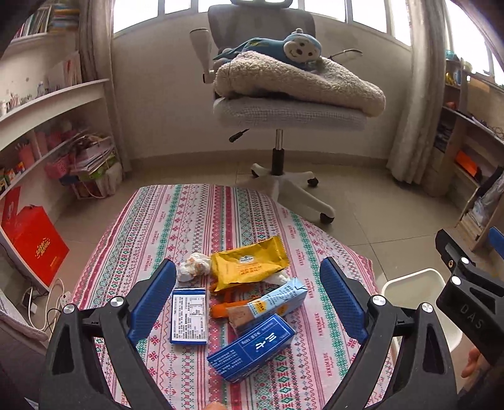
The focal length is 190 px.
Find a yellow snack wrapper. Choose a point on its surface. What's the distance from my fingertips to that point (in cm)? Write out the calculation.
Where the fingertips would meet: pixel (247, 259), depth: about 13.1 cm
Yellow snack wrapper: pixel (249, 264), depth: about 32.4 cm
Ahead = object depth - fingertip depth = 32.4 - 13.1 = 19.3 cm
Right of the fingertips: about 0.2 cm
Down from the fingertips: about 6.0 cm
Straight-line distance = sqrt(ahead^2 + right^2 + down^2) = sqrt(19.3^2 + 0.2^2 + 6.0^2) = 20.2 cm
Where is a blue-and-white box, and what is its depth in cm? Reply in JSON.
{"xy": [189, 311], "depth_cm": 26.5}
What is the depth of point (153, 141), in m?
1.168
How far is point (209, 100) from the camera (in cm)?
103.9
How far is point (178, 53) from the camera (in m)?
0.826
